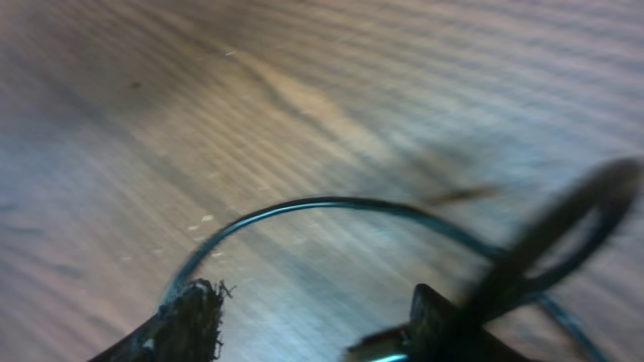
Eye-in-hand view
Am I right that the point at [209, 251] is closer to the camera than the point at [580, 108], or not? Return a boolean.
False
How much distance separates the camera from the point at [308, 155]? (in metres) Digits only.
0.155
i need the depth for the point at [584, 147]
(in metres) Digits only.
0.120
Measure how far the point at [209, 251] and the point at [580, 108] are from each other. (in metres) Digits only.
0.174
